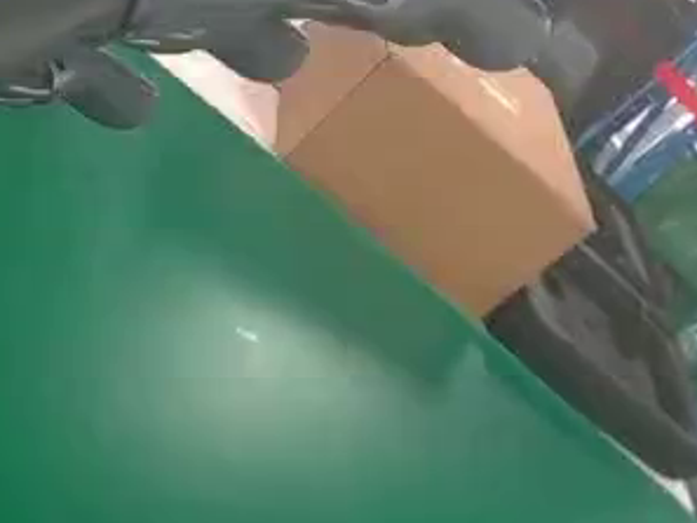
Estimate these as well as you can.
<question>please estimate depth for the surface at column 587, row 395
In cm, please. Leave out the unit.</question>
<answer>78.6</answer>
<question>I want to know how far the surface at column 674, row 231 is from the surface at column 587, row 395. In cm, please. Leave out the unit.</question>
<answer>183.8</answer>
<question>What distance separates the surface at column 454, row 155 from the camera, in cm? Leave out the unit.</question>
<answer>67.6</answer>
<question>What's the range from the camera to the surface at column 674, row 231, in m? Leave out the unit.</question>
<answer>2.509</answer>
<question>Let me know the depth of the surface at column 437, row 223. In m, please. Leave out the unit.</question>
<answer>0.702</answer>
